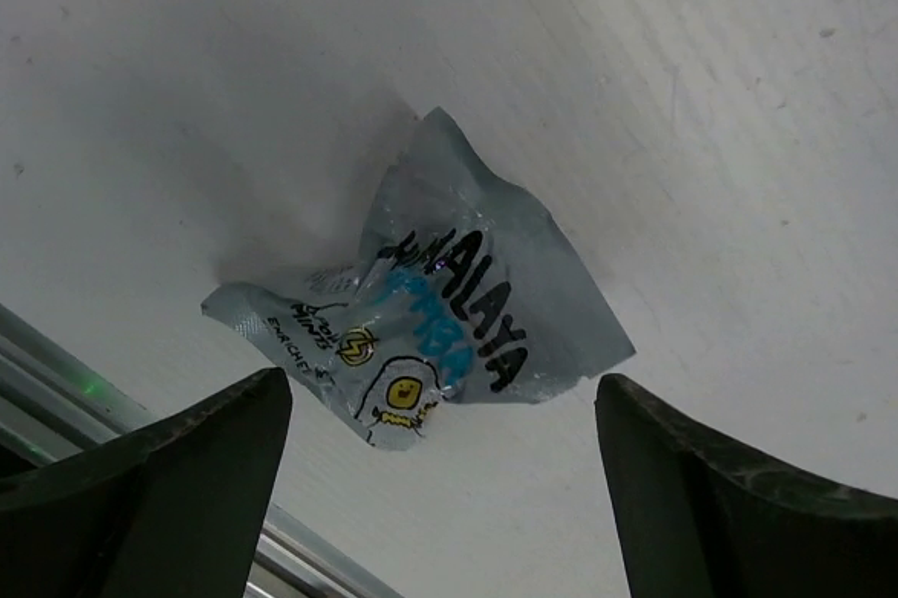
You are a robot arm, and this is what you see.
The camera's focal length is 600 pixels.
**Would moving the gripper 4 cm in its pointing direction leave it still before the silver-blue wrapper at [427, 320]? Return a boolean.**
False

